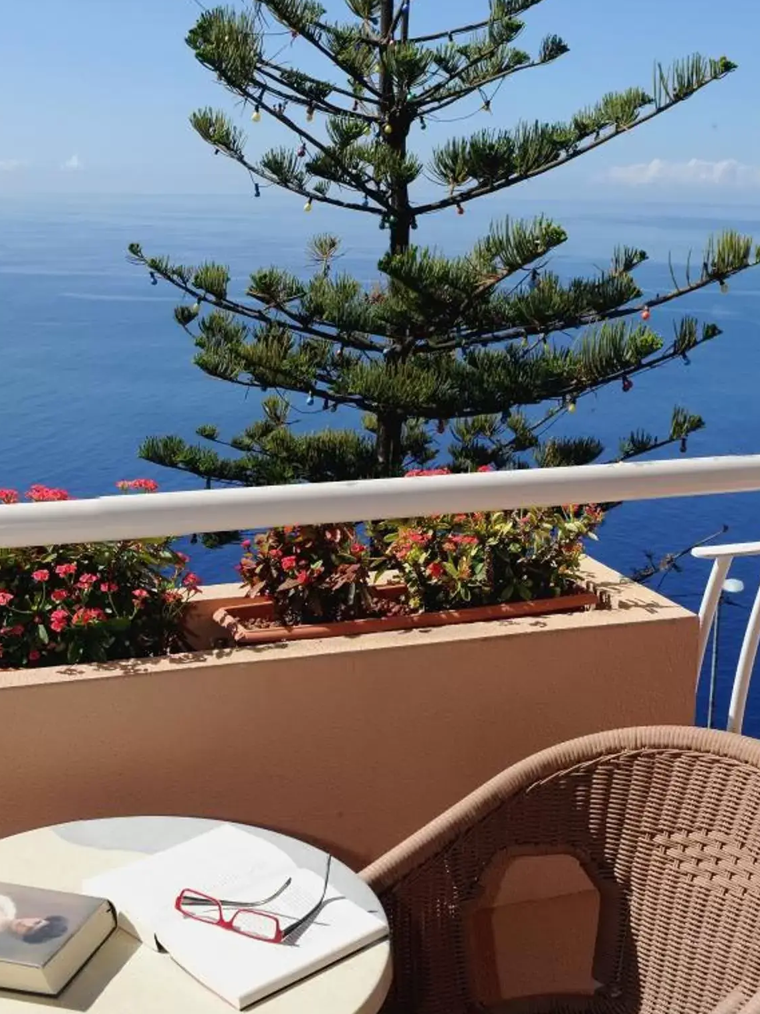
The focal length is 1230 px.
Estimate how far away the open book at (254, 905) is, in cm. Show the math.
Edges: (85, 884), (386, 934)
Real size ≈ 31.4 cm
Size in the image = √((386 − 85)² + (934 − 884)²) = 305 px
Depth = focal length × real size ÷ size in the image = 1230 × 31.4 ÷ 305 = 126.6 cm
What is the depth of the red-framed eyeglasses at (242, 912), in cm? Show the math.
Edges: (174, 910), (330, 884)
Real size ≈ 16.0 cm
Size in the image = √((330 − 174)² + (910 − 884)²) = 158 px
Depth = focal length × real size ÷ size in the image = 1230 × 16.0 ÷ 158 = 124.6 cm
